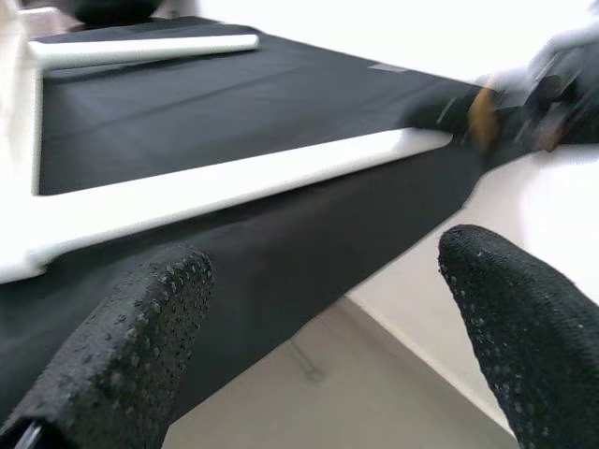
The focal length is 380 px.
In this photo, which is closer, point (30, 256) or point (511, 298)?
point (511, 298)

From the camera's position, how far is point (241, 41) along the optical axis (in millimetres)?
787

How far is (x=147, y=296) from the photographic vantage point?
0.069 metres

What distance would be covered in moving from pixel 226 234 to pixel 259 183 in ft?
0.142

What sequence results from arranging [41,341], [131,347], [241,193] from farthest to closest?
[241,193], [41,341], [131,347]

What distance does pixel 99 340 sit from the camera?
0.061 metres

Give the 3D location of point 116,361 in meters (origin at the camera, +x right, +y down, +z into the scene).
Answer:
(-0.029, 0.022, 0.060)

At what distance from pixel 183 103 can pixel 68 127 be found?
14.0 centimetres

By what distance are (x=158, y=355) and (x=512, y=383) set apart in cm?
6.7

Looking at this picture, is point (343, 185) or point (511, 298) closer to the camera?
point (511, 298)

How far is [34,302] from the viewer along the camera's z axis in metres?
0.199

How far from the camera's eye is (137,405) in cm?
6.3

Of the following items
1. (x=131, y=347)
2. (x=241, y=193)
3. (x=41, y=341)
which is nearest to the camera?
(x=131, y=347)

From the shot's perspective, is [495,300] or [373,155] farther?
[373,155]

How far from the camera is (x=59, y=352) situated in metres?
0.060

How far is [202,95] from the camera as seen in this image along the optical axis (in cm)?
53.2

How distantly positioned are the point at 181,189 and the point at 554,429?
0.208m

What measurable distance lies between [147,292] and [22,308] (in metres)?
0.174

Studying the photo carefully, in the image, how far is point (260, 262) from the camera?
0.834ft

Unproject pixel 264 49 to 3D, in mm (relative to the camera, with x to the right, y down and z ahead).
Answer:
(-79, -354, 779)

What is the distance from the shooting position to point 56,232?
0.195 meters

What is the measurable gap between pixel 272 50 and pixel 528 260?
78.3 centimetres

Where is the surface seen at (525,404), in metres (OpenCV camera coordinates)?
(0.041, 0.033, 0.069)
